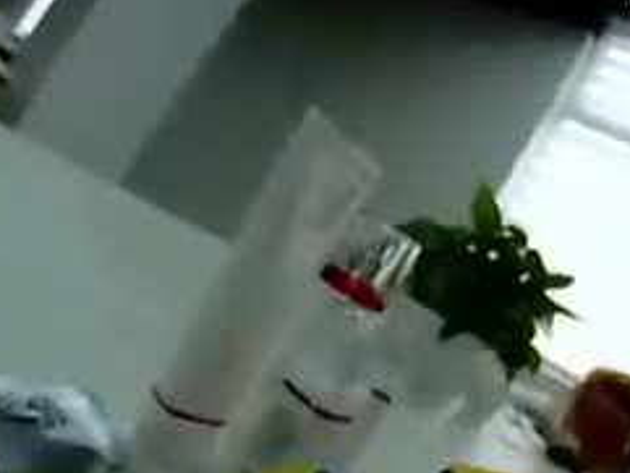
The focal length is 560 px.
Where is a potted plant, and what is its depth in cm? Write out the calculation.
Pixel: (482, 275)
Opposite edges: (425, 217), (537, 344)
Size in pixels = √((537 - 425)² + (344 - 217)²) = 169 px
Actual size ≈ 31.4 cm
Depth = focal length · actual size / size in pixels = 560 · 31.4 / 169 = 104.0 cm
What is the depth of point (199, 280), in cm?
69.0
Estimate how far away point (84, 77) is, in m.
2.372
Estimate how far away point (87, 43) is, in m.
2.313
